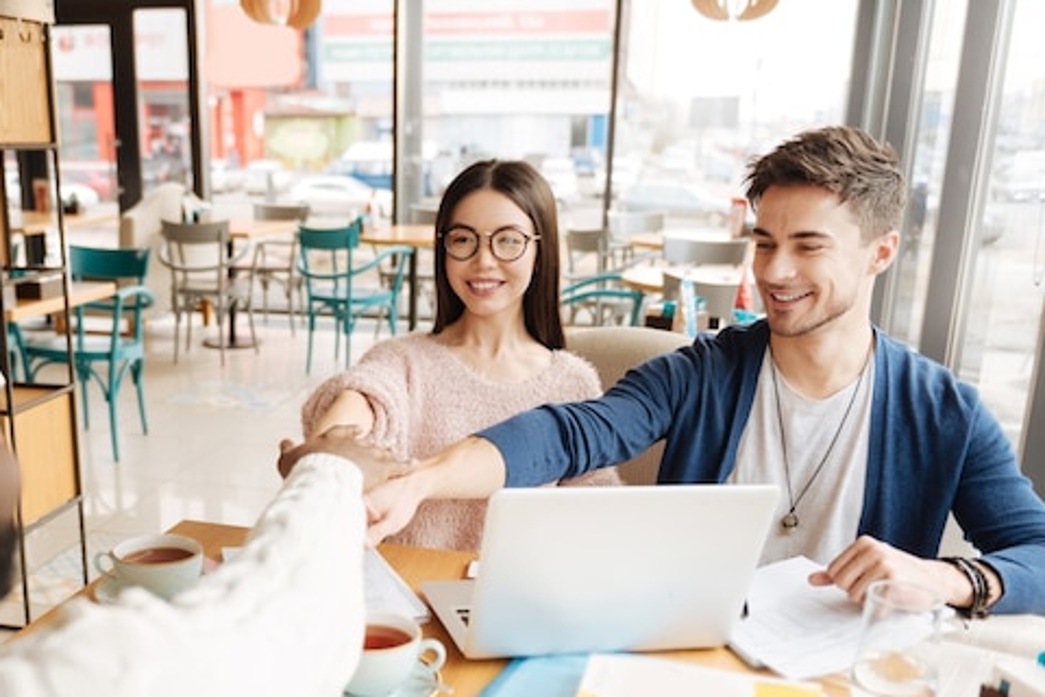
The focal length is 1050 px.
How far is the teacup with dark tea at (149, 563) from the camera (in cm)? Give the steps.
Opposite edges: (97, 556), (203, 573)
Physical span ~ 14.0 cm
Apparent span = sqrt((203 - 97)**2 + (573 - 556)**2) = 107 px
Depth = focal length * physical span / apparent span = 1050 * 14.0 / 107 = 137.4 cm
